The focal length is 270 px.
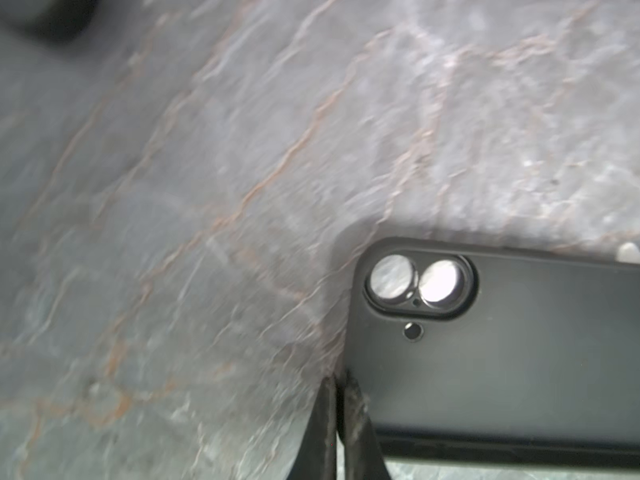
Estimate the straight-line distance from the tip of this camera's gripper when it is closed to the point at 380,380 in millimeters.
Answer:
16

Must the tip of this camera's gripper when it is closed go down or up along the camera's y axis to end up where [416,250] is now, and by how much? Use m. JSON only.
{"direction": "up", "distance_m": 0.046}

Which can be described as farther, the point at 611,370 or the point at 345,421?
the point at 611,370

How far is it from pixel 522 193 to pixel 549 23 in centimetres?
5.2

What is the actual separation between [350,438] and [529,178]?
9.6 cm

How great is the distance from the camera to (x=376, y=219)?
3.54 inches

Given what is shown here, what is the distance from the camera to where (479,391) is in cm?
9.6

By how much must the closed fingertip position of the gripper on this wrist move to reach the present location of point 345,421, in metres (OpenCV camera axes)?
(0.000, -0.004, -0.022)

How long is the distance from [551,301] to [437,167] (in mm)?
62

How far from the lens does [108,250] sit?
3.54 inches

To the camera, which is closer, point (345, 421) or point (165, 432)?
point (345, 421)

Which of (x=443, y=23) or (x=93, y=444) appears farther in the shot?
(x=93, y=444)

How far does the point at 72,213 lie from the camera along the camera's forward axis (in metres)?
0.088

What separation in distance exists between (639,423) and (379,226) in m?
0.132

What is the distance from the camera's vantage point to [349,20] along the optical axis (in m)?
0.080

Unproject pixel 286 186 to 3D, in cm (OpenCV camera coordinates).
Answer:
(-1.0, -1.6, 8.8)

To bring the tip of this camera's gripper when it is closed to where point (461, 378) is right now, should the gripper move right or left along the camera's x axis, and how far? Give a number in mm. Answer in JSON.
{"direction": "right", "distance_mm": 45}

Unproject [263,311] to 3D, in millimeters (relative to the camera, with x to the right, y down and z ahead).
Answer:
(-19, 23, 94)

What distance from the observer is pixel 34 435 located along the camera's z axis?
10.0cm

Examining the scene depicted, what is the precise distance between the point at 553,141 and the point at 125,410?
172 millimetres

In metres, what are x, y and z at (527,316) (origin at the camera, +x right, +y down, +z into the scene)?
(0.075, 0.026, 0.092)

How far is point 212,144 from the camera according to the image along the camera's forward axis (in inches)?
3.36

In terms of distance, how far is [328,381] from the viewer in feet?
0.293

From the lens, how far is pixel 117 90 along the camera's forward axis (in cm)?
8.2
